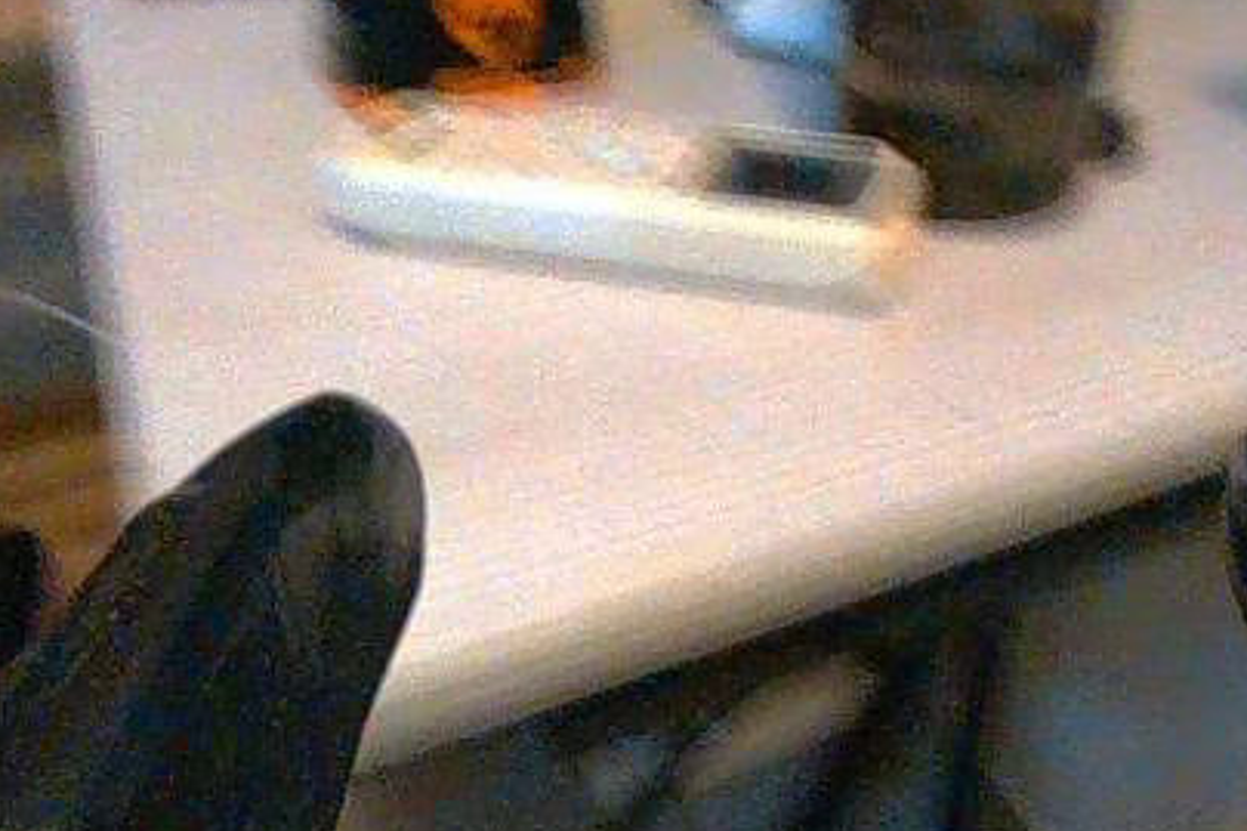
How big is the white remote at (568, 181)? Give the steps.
True size ≈ 18.5 cm
Endpoints: (326, 149), (914, 227)
Apparent size = √((914 − 326)² + (227 − 149)²) = 593 px
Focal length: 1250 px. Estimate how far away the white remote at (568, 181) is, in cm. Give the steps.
Distance = focal length × true size ÷ apparent size = 1250 × 18.5 ÷ 593 = 39.0 cm
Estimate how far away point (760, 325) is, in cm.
34.5
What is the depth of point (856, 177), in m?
0.37
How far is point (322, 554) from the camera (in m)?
0.08
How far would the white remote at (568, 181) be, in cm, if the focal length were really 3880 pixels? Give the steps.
Distance = focal length × true size ÷ apparent size = 3880 × 18.5 ÷ 593 = 121.0 cm
